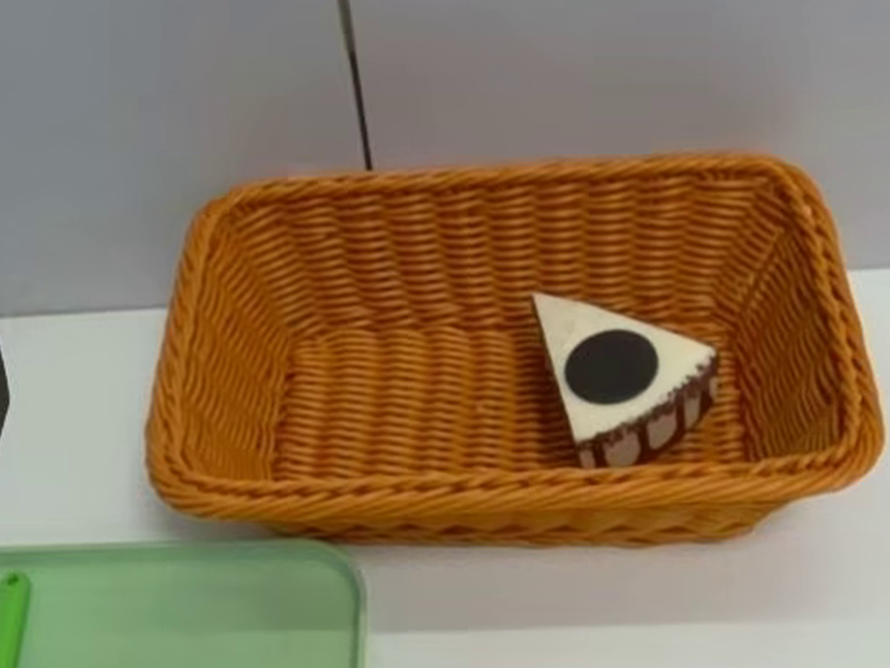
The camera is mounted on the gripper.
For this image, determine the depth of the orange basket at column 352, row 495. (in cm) It's roughly 48.3 centimetres from the lens.
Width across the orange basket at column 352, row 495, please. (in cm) Something like 18.4 centimetres.
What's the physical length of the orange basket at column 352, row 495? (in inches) I'd guess 11.8 inches.
